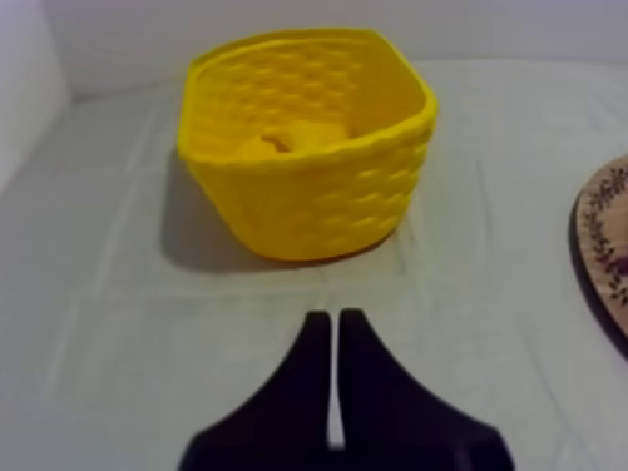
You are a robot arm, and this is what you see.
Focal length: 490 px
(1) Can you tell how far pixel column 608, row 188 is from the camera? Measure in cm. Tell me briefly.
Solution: Depth: 40.8 cm.
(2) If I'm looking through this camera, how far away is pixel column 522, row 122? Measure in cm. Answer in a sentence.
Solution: The depth is 54.0 cm.
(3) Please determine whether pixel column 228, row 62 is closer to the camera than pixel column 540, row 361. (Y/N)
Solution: N
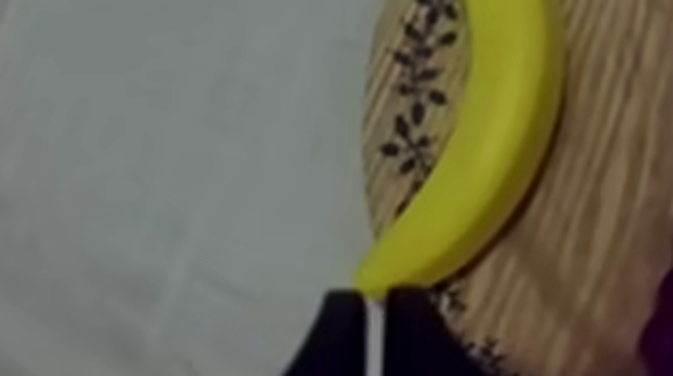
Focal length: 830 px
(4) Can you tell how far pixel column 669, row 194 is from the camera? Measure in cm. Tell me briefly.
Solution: Depth: 28.8 cm.
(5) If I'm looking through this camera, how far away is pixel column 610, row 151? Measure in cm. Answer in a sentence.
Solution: The depth is 30.3 cm.
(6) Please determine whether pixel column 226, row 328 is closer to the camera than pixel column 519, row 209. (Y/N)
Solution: N
